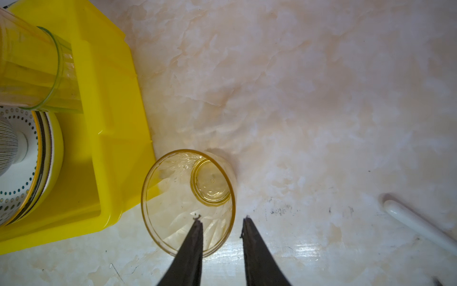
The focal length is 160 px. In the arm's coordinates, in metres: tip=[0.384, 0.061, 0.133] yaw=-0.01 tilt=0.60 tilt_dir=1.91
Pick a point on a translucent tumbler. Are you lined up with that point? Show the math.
Translucent tumbler: pixel (32, 71)
Spot straight below the gripper: (241, 185)
Offset right in the image ≈ -0.172 m
Offset up in the image ≈ 0.108 m
Image right, in the arm's axes = (cos(yaw), sin(yaw)) = (cos(-0.01), sin(-0.01)) = (1.000, -0.010)
Image up, in the arm's axes = (-sin(yaw), cos(yaw)) = (0.010, 1.000)
Move = offset right × image right + offset up × image up = -0.172 × (1.000, -0.010) + 0.108 × (0.010, 1.000) = (-0.171, 0.110) m
Target = tip + move = (0.384, 0.061) + (-0.171, 0.110) = (0.213, 0.171) m
Length of the move = √((-0.171)² + 0.110²) = 0.203 m
Lined up (within 0.02 m)? 0.203 ≥ 0.02, so no
